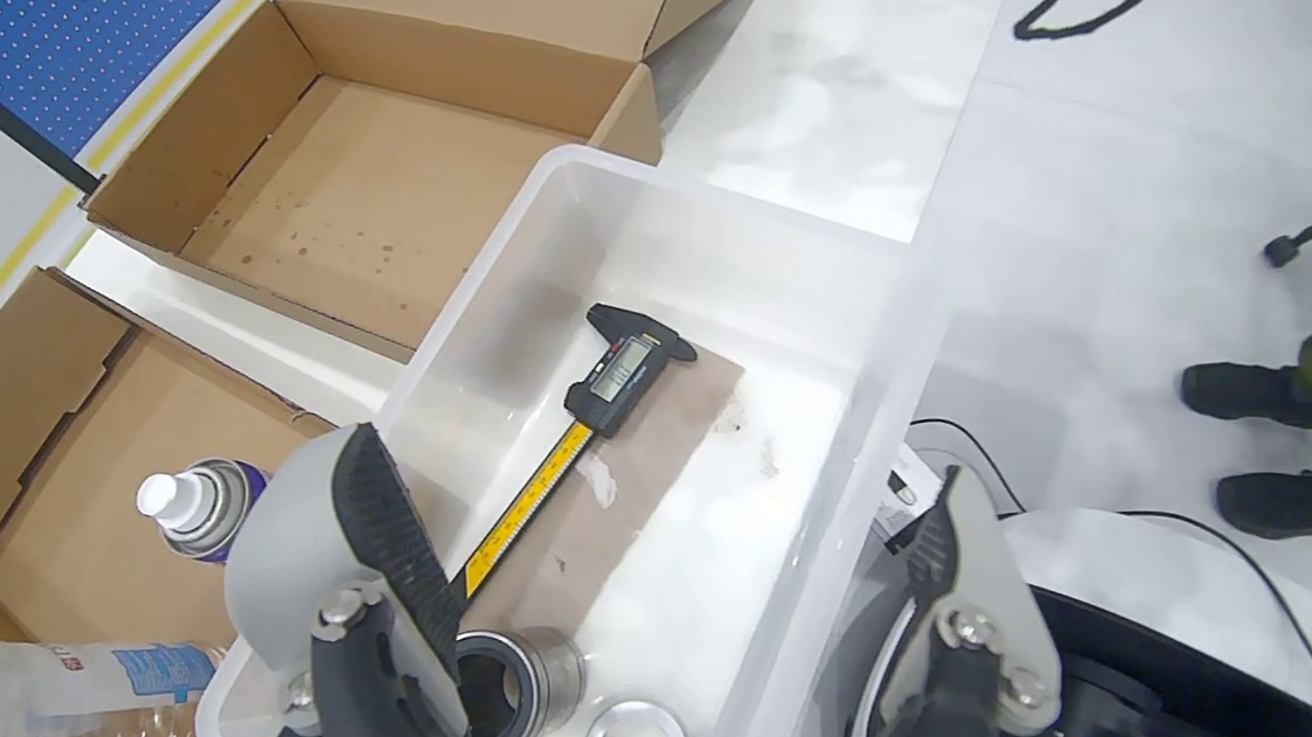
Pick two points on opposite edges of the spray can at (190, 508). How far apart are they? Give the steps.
Physical size ≈ 4.0 cm
Edge pixels: (169, 547), (219, 458)
Size in pixels = √((219 − 169)² + (547 − 458)²) = 102 px
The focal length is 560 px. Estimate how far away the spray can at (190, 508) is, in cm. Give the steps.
Distance from the camera = focal length × physical size ÷ size in pixels = 560 × 4.0 ÷ 102 = 22.0 cm
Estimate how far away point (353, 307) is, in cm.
36.6
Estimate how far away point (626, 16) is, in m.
0.348
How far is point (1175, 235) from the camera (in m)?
1.134
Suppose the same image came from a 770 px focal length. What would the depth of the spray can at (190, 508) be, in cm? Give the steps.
Distance from the camera = focal length × physical size ÷ size in pixels = 770 × 4.0 ÷ 102 = 30.2 cm
